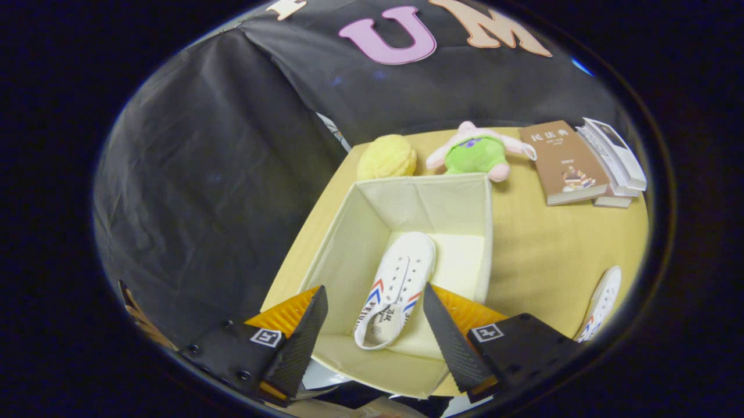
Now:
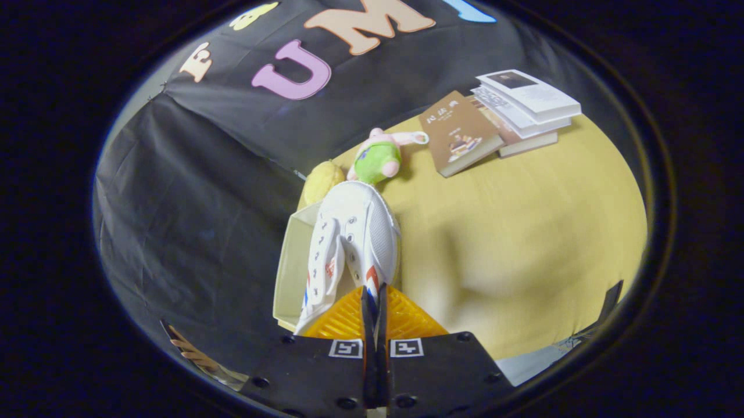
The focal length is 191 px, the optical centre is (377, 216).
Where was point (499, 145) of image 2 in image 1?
[601, 193]
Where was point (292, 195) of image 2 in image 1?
[328, 162]
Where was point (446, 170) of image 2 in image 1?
[554, 198]
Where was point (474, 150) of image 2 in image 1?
[586, 189]
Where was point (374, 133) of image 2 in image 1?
[466, 125]
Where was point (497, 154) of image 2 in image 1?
[593, 201]
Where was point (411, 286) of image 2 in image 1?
hidden
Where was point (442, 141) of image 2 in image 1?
[552, 166]
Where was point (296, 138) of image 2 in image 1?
[363, 100]
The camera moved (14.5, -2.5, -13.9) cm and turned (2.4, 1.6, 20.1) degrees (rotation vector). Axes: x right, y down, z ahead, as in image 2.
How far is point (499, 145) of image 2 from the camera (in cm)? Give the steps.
In image 1: (601, 193)
Lens distortion: too large to triangulate
Estimated depth ≈ 30.6 cm
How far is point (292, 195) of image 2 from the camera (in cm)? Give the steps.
In image 1: (328, 162)
Lens distortion: too large to triangulate
Estimated depth ≈ 103.3 cm
